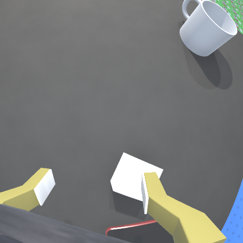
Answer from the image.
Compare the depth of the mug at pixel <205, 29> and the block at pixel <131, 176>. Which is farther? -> The mug, by depth.
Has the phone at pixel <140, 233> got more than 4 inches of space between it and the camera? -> Yes.
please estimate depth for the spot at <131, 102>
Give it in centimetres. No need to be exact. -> Estimated at 22 centimetres.
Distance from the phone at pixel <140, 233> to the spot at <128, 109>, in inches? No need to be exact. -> ~8 inches
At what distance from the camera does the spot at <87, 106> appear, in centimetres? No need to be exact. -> Maybe 21 centimetres.
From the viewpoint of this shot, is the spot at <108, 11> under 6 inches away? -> No.
